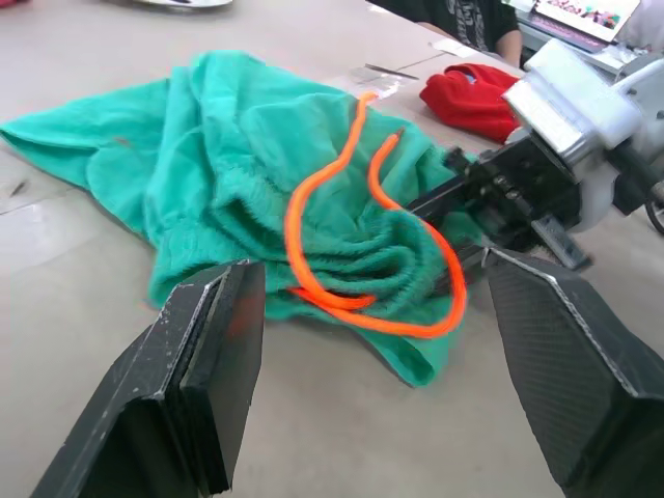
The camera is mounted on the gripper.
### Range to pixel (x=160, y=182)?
20.4 centimeters

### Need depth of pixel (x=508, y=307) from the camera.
9.0 centimeters

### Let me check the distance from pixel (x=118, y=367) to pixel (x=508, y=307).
7.7 centimeters

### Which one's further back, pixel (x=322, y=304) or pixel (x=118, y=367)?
pixel (x=322, y=304)

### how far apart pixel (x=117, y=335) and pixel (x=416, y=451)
13.6 centimeters

